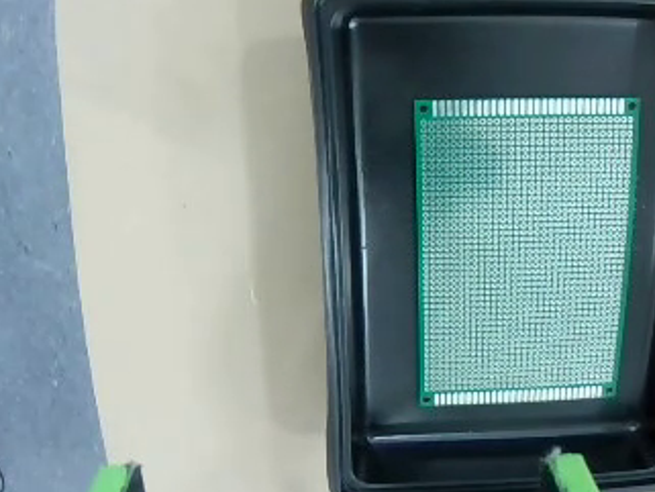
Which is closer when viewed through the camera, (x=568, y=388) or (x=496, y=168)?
(x=496, y=168)

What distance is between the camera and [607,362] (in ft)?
0.889

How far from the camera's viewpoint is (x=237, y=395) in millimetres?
289

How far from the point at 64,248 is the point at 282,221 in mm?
1055

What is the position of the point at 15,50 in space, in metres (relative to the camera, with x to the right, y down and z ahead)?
(-0.510, -0.319, 1.095)

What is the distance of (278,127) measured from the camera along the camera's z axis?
250mm

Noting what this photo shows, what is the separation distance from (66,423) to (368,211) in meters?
1.271

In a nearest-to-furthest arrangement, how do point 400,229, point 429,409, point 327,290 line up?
point 327,290
point 400,229
point 429,409

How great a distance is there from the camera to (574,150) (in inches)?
9.60

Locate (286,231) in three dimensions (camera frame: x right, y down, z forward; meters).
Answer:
(-0.015, -0.005, 0.263)

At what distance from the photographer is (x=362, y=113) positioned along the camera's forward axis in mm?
244

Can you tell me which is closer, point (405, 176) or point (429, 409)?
point (405, 176)

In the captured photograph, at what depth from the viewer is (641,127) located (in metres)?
0.240

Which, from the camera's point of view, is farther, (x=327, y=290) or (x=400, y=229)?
(x=400, y=229)

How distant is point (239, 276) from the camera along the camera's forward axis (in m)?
0.270

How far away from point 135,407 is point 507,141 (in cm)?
18.1

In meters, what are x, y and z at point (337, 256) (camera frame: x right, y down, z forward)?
(0.003, 0.003, 0.235)

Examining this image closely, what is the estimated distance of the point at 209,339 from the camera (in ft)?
0.921

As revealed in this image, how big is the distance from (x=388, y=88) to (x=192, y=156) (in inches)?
2.86

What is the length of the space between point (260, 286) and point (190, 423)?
7.1 cm

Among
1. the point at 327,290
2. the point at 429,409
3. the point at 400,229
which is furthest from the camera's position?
the point at 429,409

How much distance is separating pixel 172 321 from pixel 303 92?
0.334ft

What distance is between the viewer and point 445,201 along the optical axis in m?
0.254
